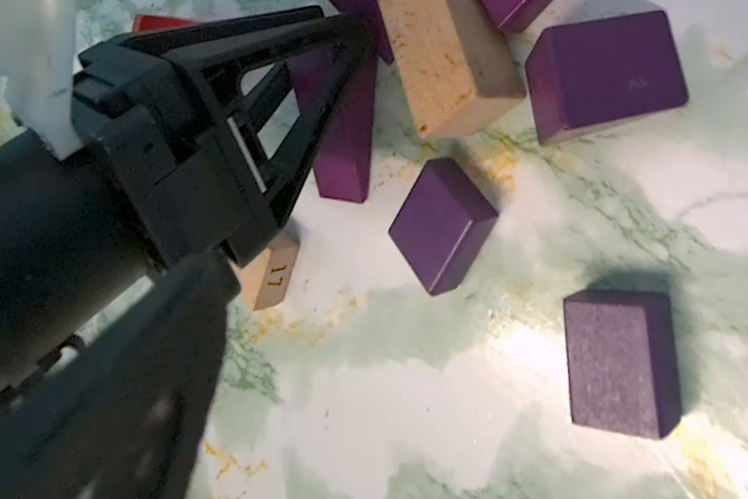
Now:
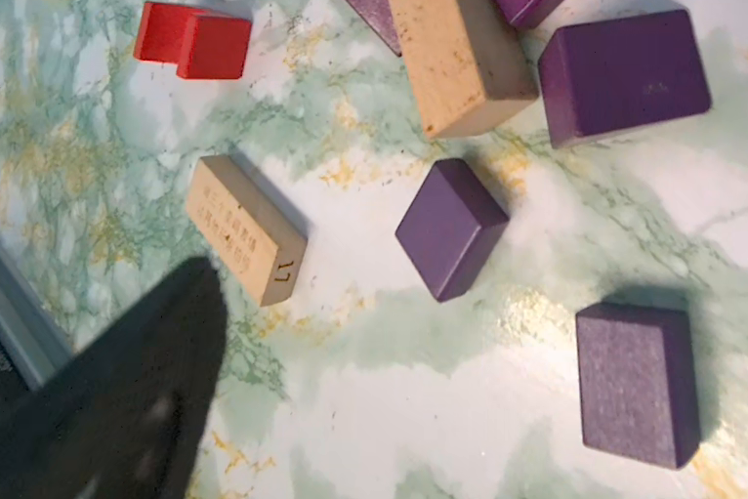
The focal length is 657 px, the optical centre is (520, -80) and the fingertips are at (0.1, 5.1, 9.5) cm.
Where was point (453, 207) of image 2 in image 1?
[445, 204]
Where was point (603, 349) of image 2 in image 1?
[590, 330]
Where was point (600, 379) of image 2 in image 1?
[587, 359]
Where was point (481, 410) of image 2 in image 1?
[473, 400]
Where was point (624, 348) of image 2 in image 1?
[609, 328]
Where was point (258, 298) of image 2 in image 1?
[250, 303]
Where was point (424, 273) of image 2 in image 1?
[417, 270]
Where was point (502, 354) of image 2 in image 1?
[493, 345]
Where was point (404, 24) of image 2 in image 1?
[396, 31]
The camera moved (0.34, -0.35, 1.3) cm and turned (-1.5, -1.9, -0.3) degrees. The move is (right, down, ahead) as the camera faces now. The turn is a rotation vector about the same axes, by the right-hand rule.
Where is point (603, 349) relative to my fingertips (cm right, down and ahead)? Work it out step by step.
Same point in image 1: (590, 330)
Lens distortion: small
Without the rotation = (590, 330) rotated by (1.5, 1.9, 0.3) degrees = (609, 308)
Parallax in y = 308 − 349 = -41 px
Pixels from centre = 308 − (-80) = 388 px
Depth = (focal length × move down − pixels from centre × move ahead) / parallax = (657 × (-0.35) − 388 × 1.3) / (-41) = (-229.95 − 504.4) / (-41) = -734.35 / (-41) = 17.9 cm
Right of the camera ≈ 2.2 cm
Down from the camera ≈ 10.9 cm
From the fingertips = (right, down, depth) − fingertips = (2.2, 10.9, 17.9) − (0.1, 5.1, 9.5) = (2.1, 5.8, 8.4) cm
If I closed now, would that point be between the fingertips? no
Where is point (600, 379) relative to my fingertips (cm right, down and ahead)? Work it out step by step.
Same point in image 1: (587, 359)
Lens distortion: small
Without the rotation = (587, 359) rotated by (1.5, 1.9, 0.3) degrees = (606, 337)
Parallax in y = 337 − 379 = -42 px
Pixels from centre = 337 − (-80) = 417 px
Depth = (focal length × move down − pixels from centre × move ahead) / parallax = (657 × (-0.35) − 417 × 1.3) / (-42) = (-229.95 − 542.1) / (-42) = -772.05 / (-42) = 18.4 cm
Right of the camera ≈ 2.2 cm
Down from the camera ≈ 12.0 cm
From the fingertips = (right, down, depth) − fingertips = (2.2, 12.0, 18.4) − (0.1, 5.1, 9.5) = (2.1, 6.9, 8.9) cm
If I closed now, would that point be between the fingertips? no
